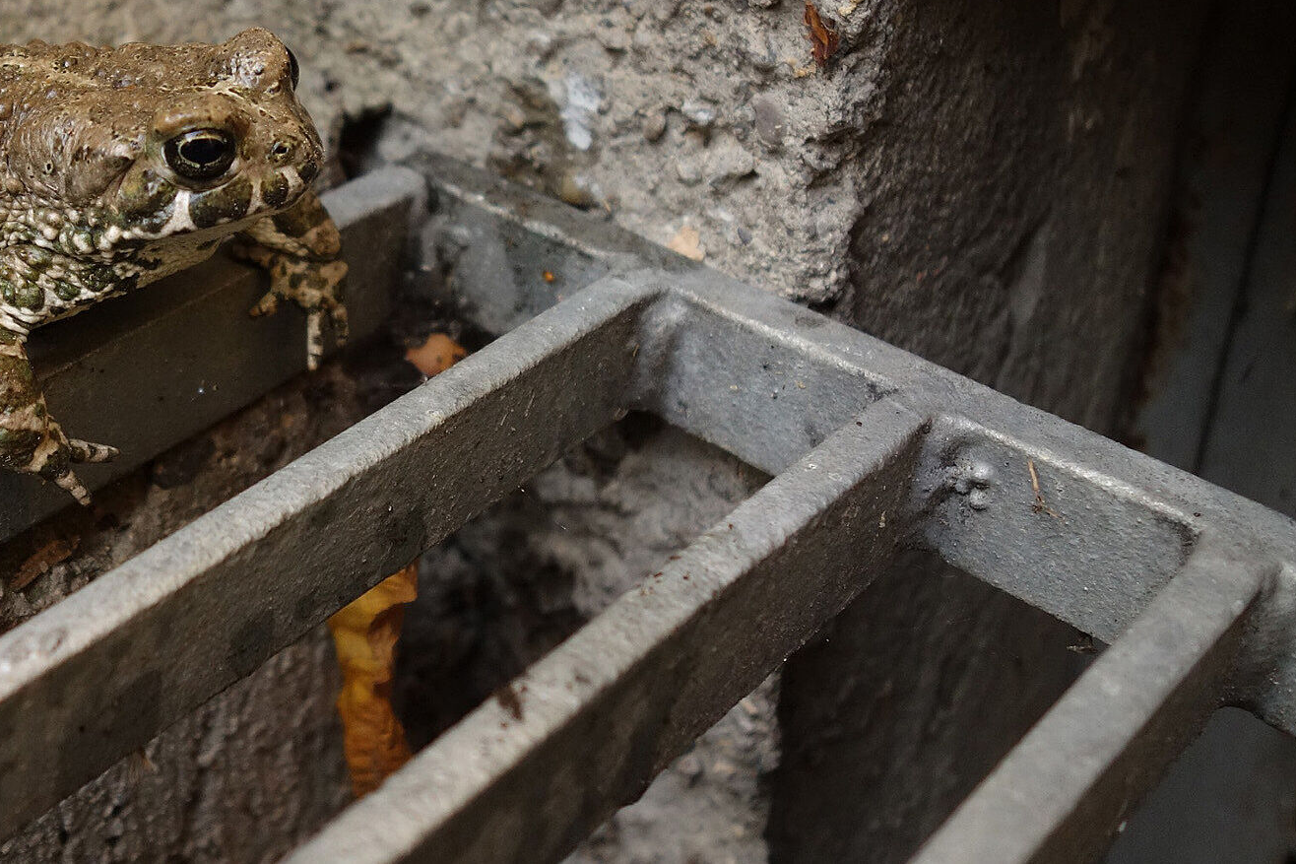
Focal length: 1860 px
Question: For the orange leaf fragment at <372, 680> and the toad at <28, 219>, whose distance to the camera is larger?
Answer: The orange leaf fragment is the farther one.

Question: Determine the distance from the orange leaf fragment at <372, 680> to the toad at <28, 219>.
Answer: About 9.1 cm, straight-line.

